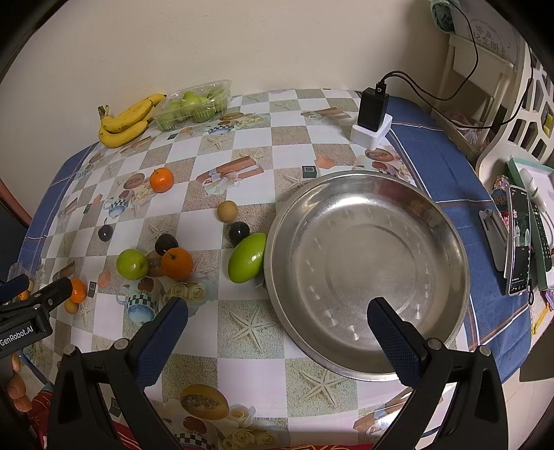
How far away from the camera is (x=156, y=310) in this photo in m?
0.209

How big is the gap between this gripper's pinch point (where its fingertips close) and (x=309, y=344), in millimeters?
64

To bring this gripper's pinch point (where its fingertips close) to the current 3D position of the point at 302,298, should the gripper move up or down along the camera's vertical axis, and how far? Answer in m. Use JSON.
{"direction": "down", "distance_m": 0.023}

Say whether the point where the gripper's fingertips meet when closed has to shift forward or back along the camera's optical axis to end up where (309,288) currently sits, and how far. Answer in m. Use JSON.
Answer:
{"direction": "forward", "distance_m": 0.082}

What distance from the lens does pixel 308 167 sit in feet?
0.976

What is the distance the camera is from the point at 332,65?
1.279ft

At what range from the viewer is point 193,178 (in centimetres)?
31.0

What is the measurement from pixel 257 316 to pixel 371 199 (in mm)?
199

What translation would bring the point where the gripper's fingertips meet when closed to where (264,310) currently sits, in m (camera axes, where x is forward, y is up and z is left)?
(0.076, -0.037, 0.013)

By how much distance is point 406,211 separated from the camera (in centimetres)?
24.0

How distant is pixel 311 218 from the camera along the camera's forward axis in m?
0.246

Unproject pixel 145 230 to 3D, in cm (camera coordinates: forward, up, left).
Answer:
(26.9, 1.2, 19.1)

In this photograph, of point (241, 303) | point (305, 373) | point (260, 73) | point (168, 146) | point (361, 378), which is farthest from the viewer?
point (260, 73)

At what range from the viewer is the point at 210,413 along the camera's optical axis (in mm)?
150

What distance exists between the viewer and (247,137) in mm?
349

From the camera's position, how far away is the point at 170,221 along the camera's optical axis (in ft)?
0.892

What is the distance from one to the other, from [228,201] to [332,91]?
41.1 centimetres

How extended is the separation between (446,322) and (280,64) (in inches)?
23.34

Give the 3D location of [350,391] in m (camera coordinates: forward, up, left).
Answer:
(0.153, -0.145, -0.071)

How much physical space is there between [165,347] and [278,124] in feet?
1.296

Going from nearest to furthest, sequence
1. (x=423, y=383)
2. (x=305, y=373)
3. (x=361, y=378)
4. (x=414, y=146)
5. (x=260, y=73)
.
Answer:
(x=423, y=383) < (x=361, y=378) < (x=305, y=373) < (x=414, y=146) < (x=260, y=73)

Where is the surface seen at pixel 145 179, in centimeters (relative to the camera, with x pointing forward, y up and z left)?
(32.6, 10.7, 23.9)

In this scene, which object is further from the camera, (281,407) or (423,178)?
(423,178)

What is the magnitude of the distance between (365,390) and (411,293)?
11.7 cm

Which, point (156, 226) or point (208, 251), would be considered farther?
point (156, 226)

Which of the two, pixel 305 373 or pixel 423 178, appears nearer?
pixel 305 373

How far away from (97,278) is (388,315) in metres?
0.359
